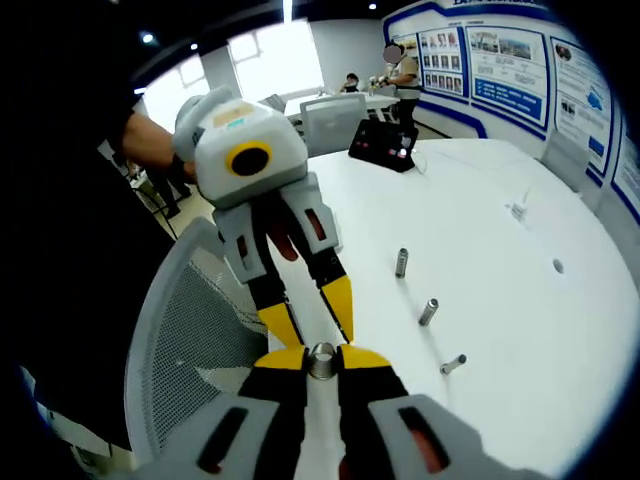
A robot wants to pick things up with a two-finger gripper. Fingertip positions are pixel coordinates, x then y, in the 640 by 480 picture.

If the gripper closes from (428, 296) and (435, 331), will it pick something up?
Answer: Yes

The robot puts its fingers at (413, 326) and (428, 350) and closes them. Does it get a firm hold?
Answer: No

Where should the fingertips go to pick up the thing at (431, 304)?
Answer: [[416, 308], [440, 320]]

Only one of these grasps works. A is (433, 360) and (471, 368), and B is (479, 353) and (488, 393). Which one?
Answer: A

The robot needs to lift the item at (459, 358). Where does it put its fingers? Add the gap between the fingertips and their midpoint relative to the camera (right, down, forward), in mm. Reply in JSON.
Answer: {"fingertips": [[441, 352], [463, 377]], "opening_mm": 47, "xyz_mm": [153, 139, 186]}

